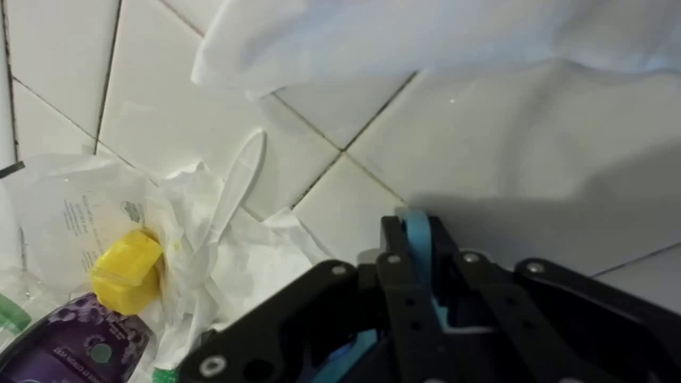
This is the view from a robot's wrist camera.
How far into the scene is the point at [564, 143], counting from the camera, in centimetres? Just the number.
13
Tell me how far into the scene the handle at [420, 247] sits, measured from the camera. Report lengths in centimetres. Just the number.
15
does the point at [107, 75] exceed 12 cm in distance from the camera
yes
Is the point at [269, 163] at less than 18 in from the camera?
yes
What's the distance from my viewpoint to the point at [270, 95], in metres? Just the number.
0.16
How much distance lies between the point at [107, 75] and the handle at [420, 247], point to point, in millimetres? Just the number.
171
